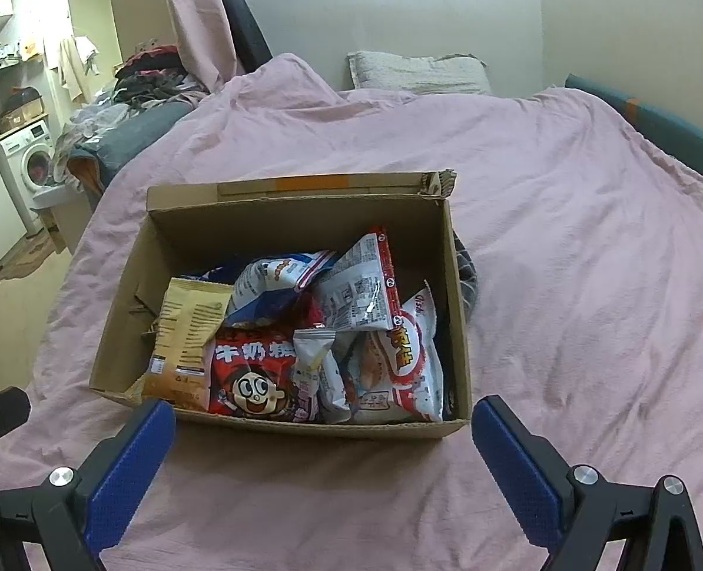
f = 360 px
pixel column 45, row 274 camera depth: 148.6 cm.
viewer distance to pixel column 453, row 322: 25.2 cm.
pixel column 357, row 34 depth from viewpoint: 136.5 cm.
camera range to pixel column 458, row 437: 27.1 cm.
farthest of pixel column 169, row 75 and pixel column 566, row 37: Pixel column 566, row 37.
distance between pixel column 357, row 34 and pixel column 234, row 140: 105.6 cm.
